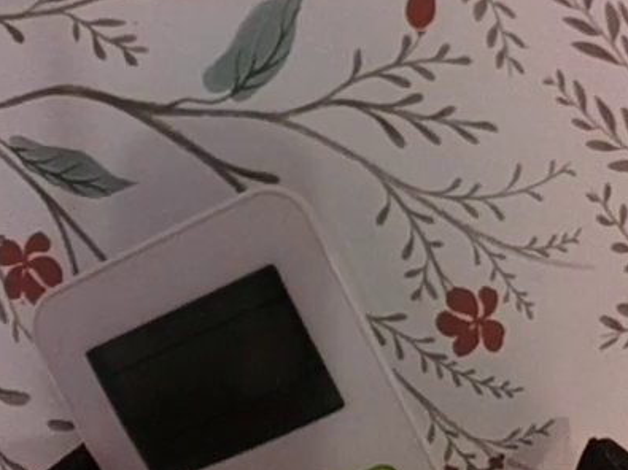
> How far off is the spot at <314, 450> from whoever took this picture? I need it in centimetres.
In this image, the depth of the spot at <314, 450> is roughly 8.6 cm.
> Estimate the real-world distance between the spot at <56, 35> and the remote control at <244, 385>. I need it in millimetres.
The real-world distance between the spot at <56, 35> and the remote control at <244, 385> is approximately 81 mm.
